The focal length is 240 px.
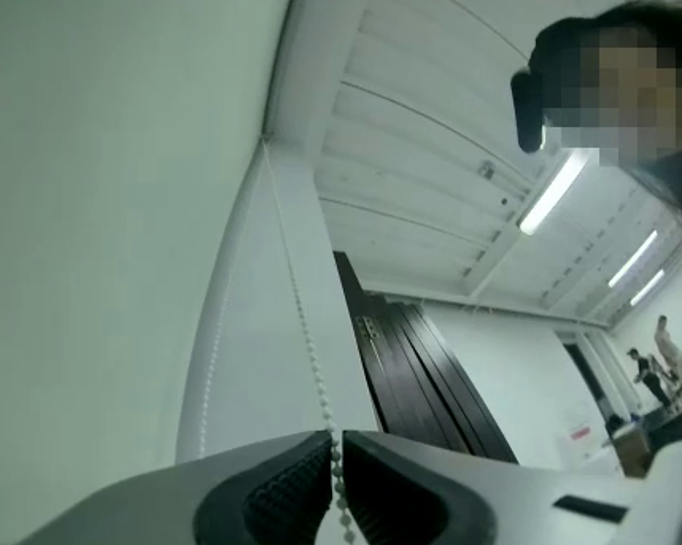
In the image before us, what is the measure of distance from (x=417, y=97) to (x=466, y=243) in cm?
134.1

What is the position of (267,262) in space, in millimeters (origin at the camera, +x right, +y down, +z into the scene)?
(-126, -18, 407)

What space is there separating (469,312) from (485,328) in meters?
0.254

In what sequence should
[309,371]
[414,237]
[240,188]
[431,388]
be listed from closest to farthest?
[309,371], [431,388], [240,188], [414,237]

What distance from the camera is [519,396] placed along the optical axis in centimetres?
180.5

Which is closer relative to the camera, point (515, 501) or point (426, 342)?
point (515, 501)

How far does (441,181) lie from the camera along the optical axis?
66.05 inches

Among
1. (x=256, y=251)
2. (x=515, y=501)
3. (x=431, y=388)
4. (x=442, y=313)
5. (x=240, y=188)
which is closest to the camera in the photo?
(x=515, y=501)

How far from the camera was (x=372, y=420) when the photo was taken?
9.83 inches

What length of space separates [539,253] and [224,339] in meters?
3.241

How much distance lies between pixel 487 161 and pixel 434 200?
0.501m

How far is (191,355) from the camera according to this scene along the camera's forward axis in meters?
0.244

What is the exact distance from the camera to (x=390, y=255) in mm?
2051

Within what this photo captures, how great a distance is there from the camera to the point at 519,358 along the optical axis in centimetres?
223.7

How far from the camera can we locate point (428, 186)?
1.689m

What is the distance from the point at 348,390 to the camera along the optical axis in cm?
27.4

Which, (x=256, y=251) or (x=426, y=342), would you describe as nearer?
(x=256, y=251)

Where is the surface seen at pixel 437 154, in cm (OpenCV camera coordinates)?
(65.2, -81.1, 153.5)

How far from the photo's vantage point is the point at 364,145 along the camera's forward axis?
1431 millimetres

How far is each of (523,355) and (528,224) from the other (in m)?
1.621

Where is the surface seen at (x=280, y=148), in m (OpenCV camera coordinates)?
(-0.262, -0.560, 1.019)

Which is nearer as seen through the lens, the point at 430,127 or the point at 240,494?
the point at 240,494

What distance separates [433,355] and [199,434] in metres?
0.576
